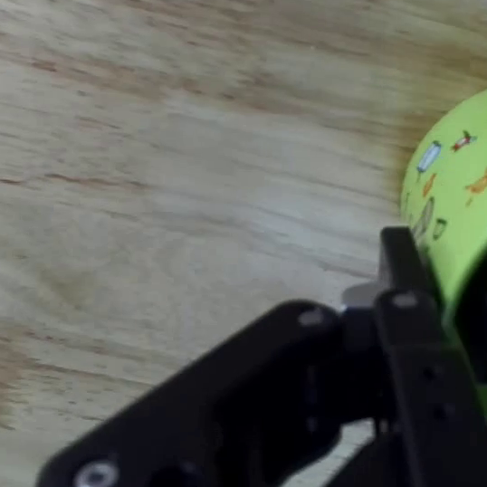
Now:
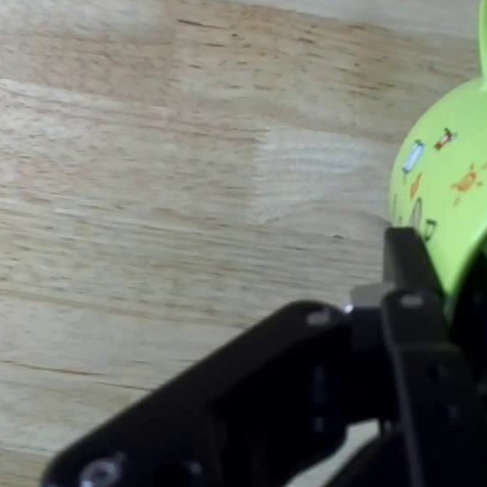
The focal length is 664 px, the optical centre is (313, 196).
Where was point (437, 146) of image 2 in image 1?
moved
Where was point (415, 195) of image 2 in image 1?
moved
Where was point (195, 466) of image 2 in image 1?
on the gripper
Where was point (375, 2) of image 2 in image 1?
out of view
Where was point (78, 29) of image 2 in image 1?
out of view
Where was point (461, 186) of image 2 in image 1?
moved
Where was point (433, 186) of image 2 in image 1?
moved
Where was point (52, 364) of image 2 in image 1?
out of view
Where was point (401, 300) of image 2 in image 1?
on the gripper
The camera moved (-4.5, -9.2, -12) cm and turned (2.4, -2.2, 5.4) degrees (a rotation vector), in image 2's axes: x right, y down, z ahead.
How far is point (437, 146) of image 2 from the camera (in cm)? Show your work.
In image 1: it moved, so can't triangulate
Depth ≈ 18.9 cm
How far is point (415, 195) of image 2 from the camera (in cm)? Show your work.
In image 1: it moved, so can't triangulate
Depth ≈ 18.5 cm
